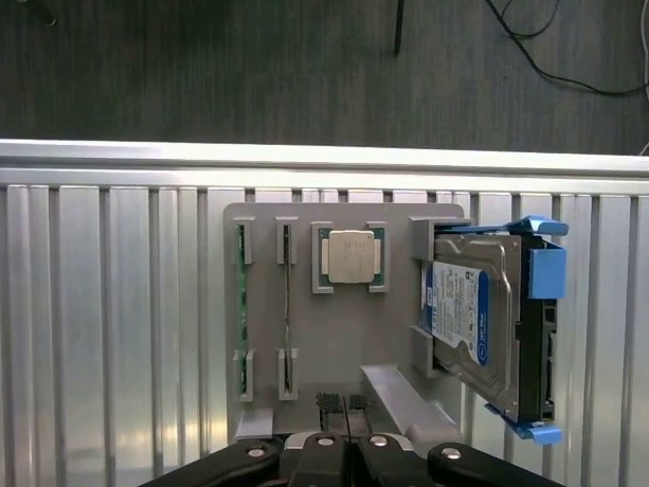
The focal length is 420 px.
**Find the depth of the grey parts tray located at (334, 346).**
Roughly 357mm from the viewpoint.

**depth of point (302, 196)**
362mm or so.

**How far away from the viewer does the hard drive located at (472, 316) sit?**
Looks like 266mm.

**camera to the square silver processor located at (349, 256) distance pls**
Around 344mm.

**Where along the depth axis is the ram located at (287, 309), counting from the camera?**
Looks like 344mm.

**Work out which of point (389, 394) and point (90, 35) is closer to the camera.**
point (389, 394)

